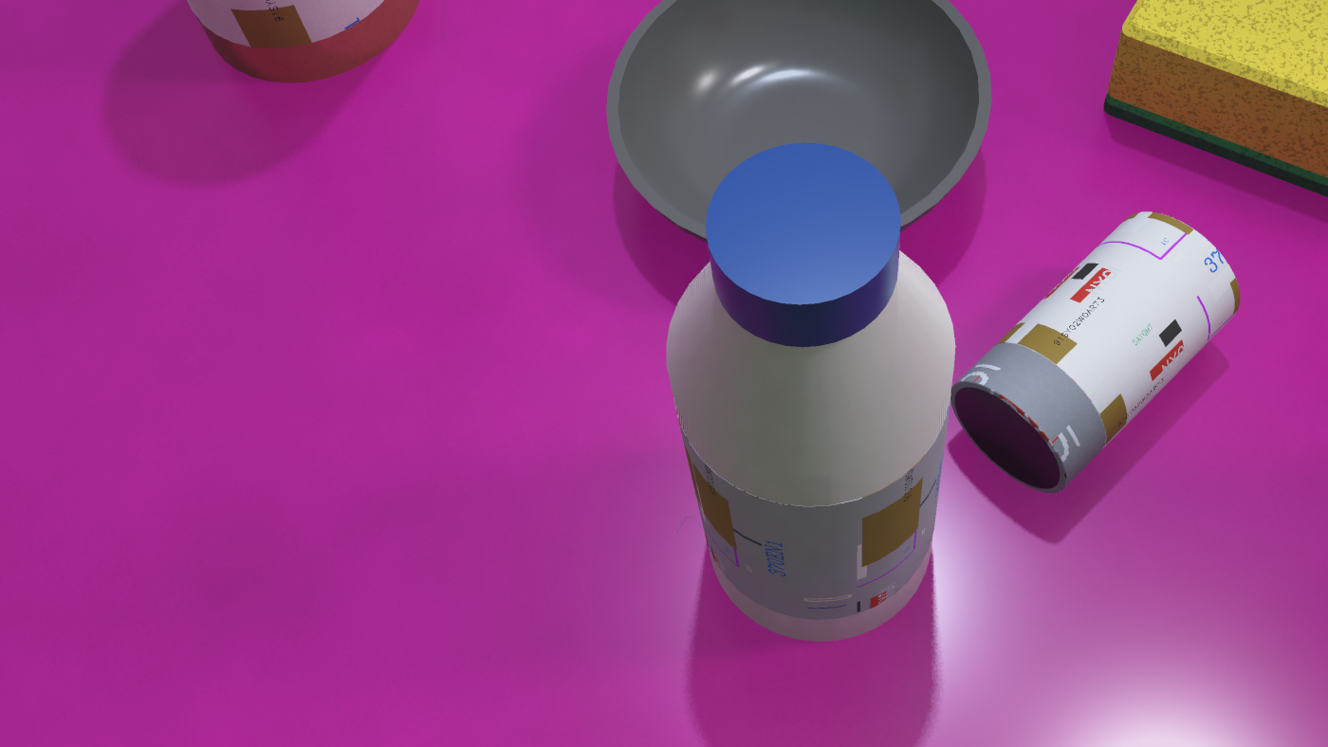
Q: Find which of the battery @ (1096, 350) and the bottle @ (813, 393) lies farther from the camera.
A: It's the battery.
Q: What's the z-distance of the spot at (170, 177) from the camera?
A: 410 millimeters.
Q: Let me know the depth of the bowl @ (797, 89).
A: That's 395 millimeters.
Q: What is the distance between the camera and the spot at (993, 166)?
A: Looks like 381 millimeters.
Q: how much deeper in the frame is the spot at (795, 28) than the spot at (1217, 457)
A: by 61 millimeters
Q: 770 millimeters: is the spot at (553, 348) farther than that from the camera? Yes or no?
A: no
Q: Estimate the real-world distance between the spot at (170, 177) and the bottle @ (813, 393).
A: 243 millimeters or so.
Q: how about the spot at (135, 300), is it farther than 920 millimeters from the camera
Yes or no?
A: no
